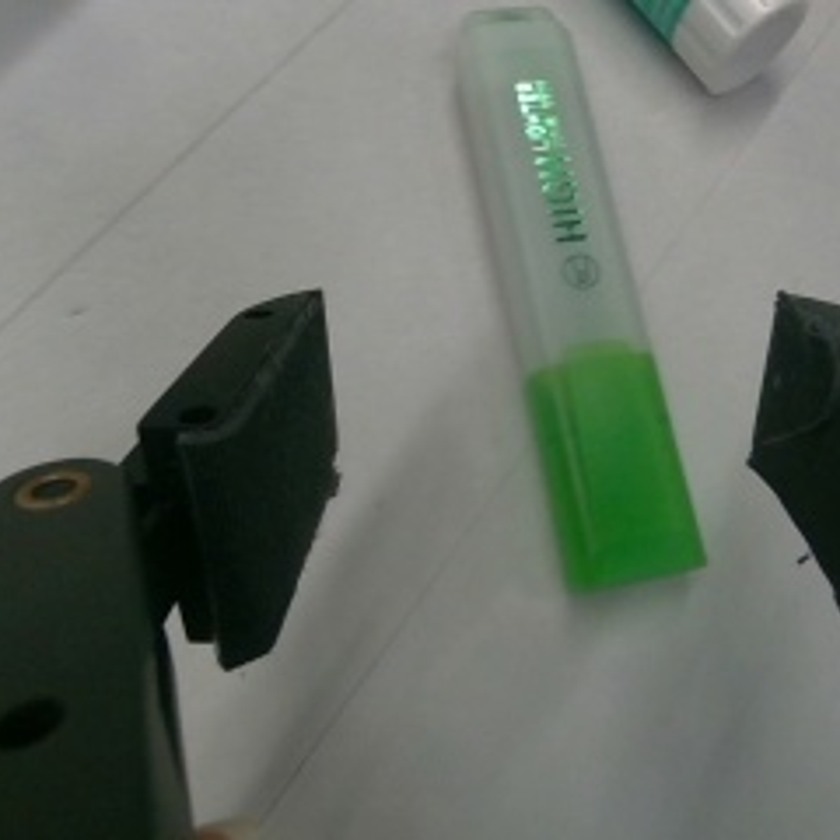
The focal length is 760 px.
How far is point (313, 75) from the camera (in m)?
0.16
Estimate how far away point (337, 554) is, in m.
0.13
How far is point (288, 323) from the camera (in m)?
0.10
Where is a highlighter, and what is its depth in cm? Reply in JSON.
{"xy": [596, 404], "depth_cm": 13.2}
